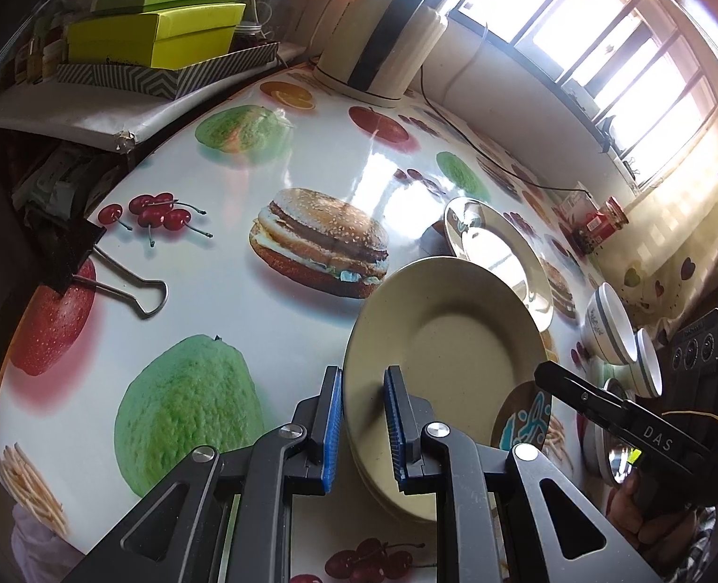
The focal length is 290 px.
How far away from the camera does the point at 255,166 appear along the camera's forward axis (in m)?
0.198

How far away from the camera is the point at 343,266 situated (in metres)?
0.185

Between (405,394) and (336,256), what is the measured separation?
111mm

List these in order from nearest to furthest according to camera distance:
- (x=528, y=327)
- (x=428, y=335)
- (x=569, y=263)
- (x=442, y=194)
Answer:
1. (x=428, y=335)
2. (x=528, y=327)
3. (x=442, y=194)
4. (x=569, y=263)

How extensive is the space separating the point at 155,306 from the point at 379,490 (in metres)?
0.138

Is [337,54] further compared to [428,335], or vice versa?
[337,54]

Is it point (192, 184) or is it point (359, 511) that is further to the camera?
point (192, 184)

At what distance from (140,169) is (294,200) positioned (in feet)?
0.411

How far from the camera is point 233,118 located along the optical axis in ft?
0.708

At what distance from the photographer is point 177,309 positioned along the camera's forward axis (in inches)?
5.04

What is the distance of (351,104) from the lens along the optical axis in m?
0.323

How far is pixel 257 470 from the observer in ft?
0.195

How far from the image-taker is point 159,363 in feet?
0.367

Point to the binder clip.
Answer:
(103, 268)

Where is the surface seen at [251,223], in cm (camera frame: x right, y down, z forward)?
(-6.8, -4.4, 17.3)

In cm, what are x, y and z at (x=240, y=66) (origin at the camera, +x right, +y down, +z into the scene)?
(-15.7, -30.0, 27.4)

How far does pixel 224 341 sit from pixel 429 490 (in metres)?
0.114

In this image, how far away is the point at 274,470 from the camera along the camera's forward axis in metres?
0.060
